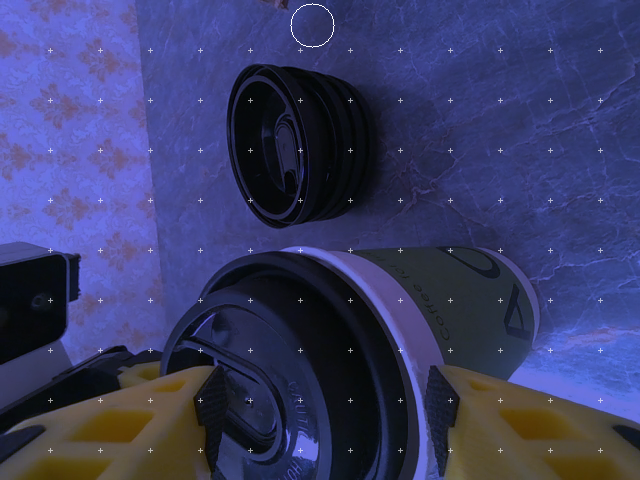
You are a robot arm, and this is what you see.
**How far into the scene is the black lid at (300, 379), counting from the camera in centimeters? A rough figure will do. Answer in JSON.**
{"value_cm": 10}

